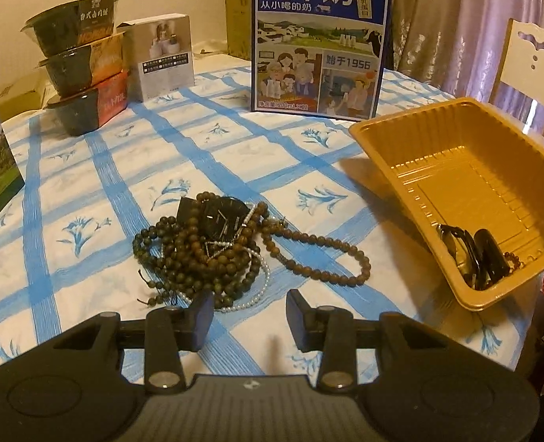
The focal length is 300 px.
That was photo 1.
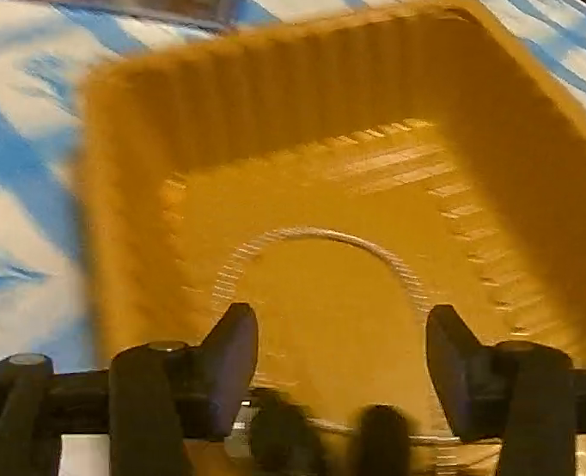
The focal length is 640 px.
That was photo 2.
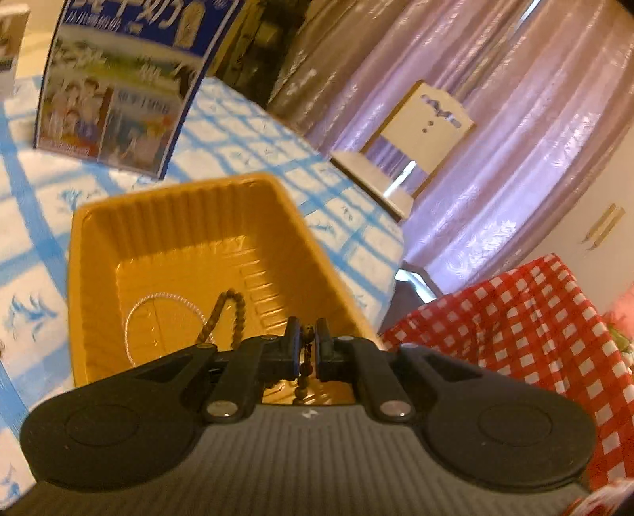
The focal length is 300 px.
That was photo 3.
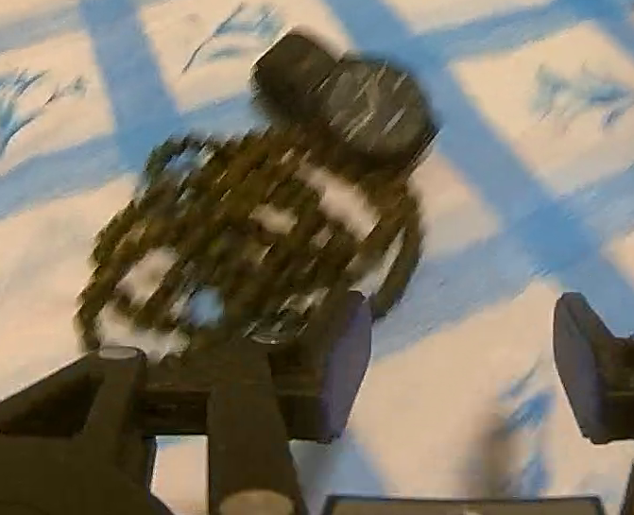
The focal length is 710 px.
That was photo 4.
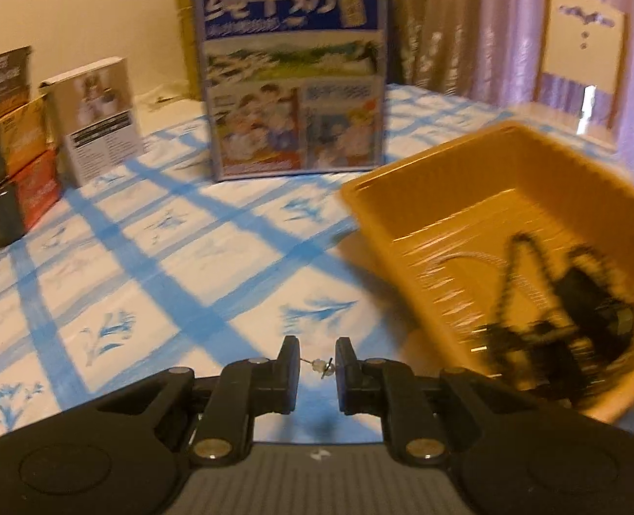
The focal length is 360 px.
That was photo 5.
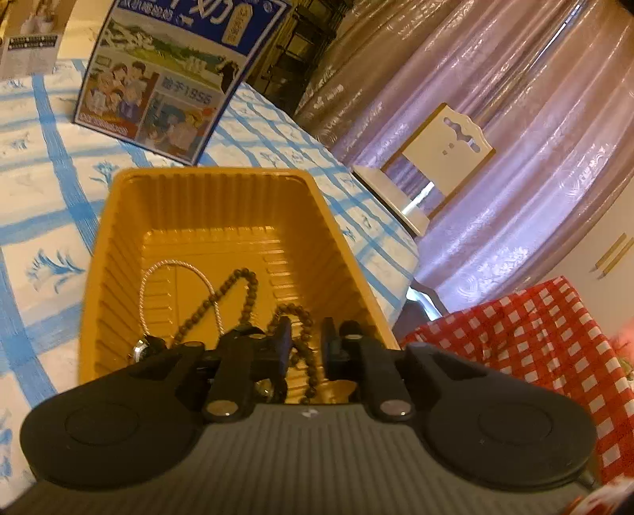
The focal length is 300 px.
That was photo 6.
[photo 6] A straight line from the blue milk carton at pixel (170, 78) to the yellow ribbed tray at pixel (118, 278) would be 11 inches long.
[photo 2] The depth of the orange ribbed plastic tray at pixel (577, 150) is 10 inches.
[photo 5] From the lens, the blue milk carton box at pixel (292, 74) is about 15 inches away.
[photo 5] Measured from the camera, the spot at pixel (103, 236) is 14 inches away.
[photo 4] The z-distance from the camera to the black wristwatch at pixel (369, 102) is 10 inches.
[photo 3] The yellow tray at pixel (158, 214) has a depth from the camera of 10 inches.
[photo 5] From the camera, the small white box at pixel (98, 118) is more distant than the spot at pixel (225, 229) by 4 inches.
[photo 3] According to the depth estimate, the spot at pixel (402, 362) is 3 inches from the camera.
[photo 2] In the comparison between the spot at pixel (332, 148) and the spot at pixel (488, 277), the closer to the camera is the spot at pixel (488, 277).
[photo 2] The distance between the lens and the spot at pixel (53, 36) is 15 inches.
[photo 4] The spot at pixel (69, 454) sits 3 inches from the camera.
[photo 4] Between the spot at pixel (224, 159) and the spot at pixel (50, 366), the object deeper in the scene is the spot at pixel (224, 159).
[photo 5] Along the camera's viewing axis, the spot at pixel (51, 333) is 10 inches out.
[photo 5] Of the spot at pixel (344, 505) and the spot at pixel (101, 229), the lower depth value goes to the spot at pixel (344, 505).
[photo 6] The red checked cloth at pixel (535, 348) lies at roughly 19 inches from the camera.
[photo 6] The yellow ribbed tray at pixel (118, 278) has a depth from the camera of 8 inches.
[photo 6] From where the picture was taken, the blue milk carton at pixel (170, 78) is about 12 inches away.
